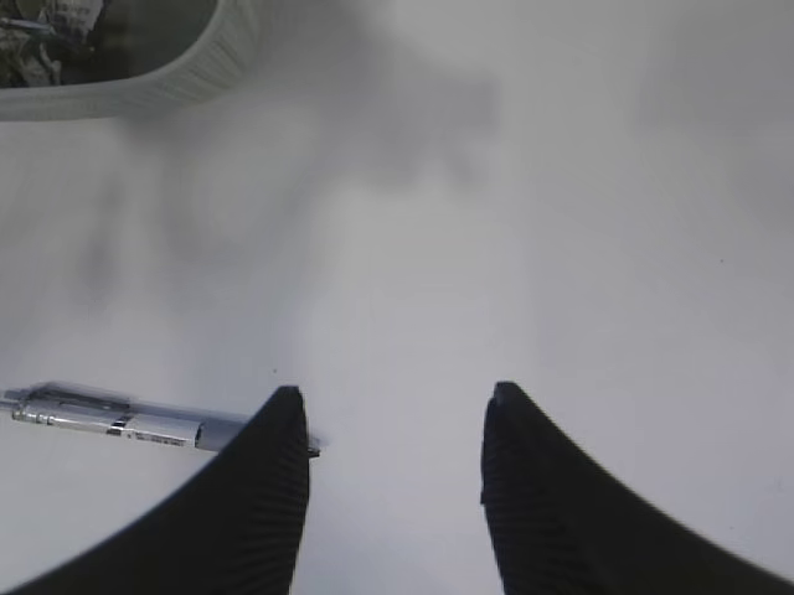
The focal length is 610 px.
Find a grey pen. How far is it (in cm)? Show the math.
Position in the image: (125, 420)
Edge pixels: (119, 436), (125, 397)
Size in the image = sqrt((125 - 119)^2 + (436 - 397)^2) = 39 px
Physical size: about 1.8 cm
Depth = focal length * physical size / size in the image = 610 * 1.8 / 39 = 28.2 cm
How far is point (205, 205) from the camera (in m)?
0.279
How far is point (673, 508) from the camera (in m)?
0.292
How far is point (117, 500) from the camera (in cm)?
29.0
